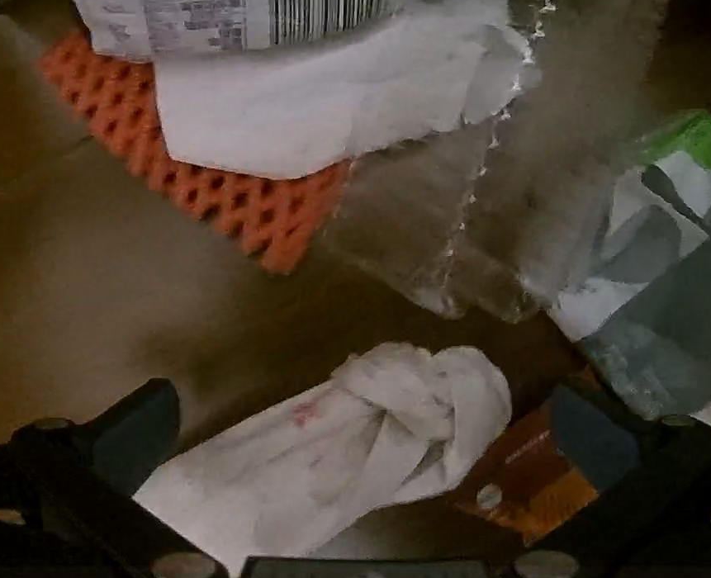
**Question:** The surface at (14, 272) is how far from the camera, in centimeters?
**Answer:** ~17.9 centimeters

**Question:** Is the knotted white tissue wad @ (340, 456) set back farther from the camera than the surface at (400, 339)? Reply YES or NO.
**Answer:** NO

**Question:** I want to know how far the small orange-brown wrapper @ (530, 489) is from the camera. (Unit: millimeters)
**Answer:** ~171 millimeters

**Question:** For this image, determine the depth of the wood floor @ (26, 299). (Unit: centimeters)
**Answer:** ~18.0 centimeters

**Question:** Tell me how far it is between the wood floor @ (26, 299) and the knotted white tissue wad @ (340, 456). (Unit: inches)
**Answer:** ~4.4 inches

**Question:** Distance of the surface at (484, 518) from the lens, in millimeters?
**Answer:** ~194 millimeters

